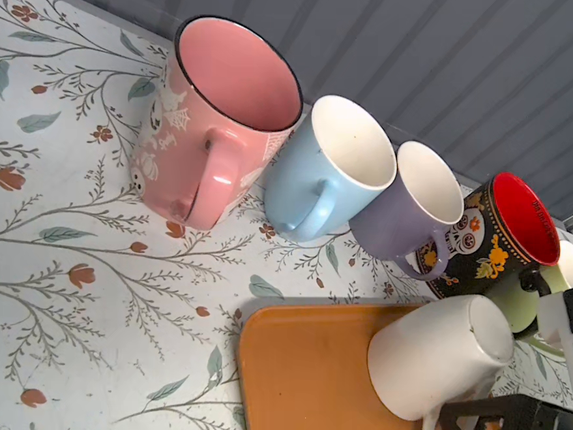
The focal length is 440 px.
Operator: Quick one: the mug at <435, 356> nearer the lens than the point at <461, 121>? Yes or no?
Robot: Yes.
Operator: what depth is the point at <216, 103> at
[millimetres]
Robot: 348 mm.
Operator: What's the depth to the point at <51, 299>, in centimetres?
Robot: 28 cm.
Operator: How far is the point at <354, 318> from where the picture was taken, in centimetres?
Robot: 39 cm.
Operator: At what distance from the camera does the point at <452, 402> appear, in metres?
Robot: 0.31 m.
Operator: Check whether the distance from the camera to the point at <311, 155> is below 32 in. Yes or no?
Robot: Yes.
